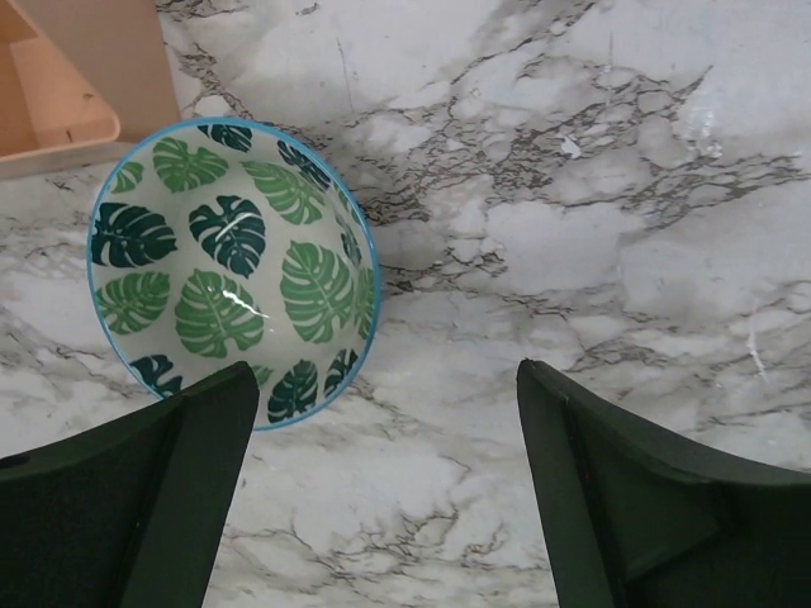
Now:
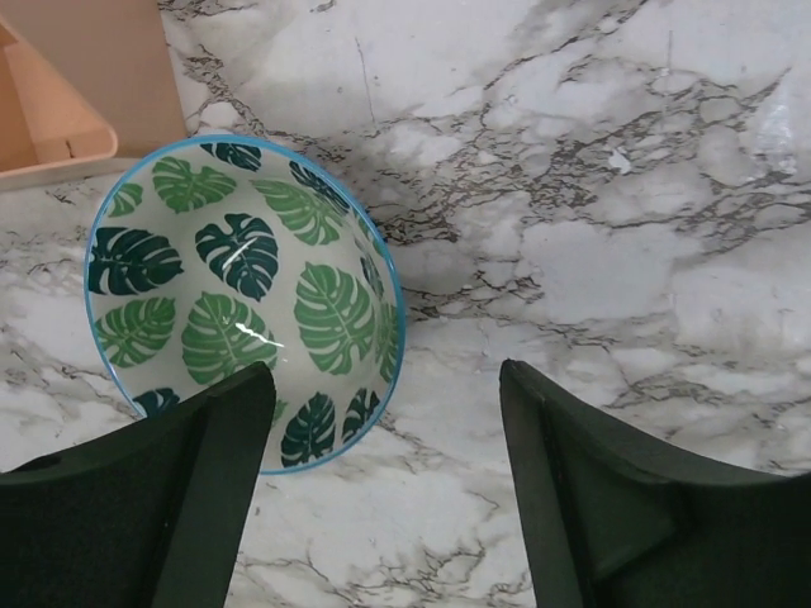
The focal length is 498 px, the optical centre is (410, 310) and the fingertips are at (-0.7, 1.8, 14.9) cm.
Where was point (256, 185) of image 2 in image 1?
[246, 167]
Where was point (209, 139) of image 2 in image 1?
[205, 122]
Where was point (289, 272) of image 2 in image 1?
[275, 250]
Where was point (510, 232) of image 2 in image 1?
[476, 212]
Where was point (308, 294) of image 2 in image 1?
[293, 270]
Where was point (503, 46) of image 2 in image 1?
[467, 46]
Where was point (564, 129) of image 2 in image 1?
[522, 119]
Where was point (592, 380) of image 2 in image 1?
[553, 347]
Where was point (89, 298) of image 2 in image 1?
[91, 269]
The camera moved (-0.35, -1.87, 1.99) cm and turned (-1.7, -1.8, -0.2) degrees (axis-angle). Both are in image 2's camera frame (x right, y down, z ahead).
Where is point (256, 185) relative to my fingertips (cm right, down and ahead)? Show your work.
Match in image 1: (246, 167)
Lens distortion: small
Without the rotation = (246, 167) rotated by (1.7, 1.8, 0.2) degrees = (262, 152)
Disparity in y = 152 - 185 = -33 px
Pixels from centre = 152 - 310 = -158 px
Depth = (focal length * move down - pixels from centre * move ahead) / disparity = (498 * (-1.87) - (-158) * 1.99) / (-33) = (-931.26 - (-314.42)) / (-33) = -616.84 / (-33) = 18.7 cm
Right of the camera = (x - centre x) * depth / focal length = (256 - 410) * 18.7 / 498 = -5.8 cm
Down from the camera = (y - centre y) * depth / focal length = (185 - 310) * 18.7 / 498 = -4.7 cm
From the fingertips = (right, down, depth) - fingertips = (-5.8, -4.7, 18.7) - (-0.7, 1.8, 14.9) = (-5.1, -6.5, 3.8) cm
Is that point where the fingertips would close? no
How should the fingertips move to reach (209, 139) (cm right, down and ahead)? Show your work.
Match in image 1: (205, 122)
Lens distortion: small
Without the rotation = (205, 122) rotated by (1.7, 1.8, 0.2) degrees = (221, 107)
Disparity in y = 107 - 139 = -32 px
Pixels from centre = 107 - 310 = -203 px
Depth = (focal length * move down - pixels from centre * move ahead) / disparity = (498 * (-1.87) - (-203) * 1.99) / (-32) = (-931.26 - (-403.97)) / (-32) = -527.29 / (-32) = 16.5 cm
Right of the camera = (x - centre x) * depth / focal length = (209 - 410) * 16.5 / 498 = -6.7 cm
Down from the camera = (y - centre y) * depth / focal length = (139 - 310) * 16.5 / 498 = -5.7 cm
From the fingertips = (right, down, depth) - fingertips = (-6.7, -5.7, 16.5) - (-0.7, 1.8, 14.9) = (-6.0, -7.5, 1.6) cm
Is that point where the fingertips would close? no
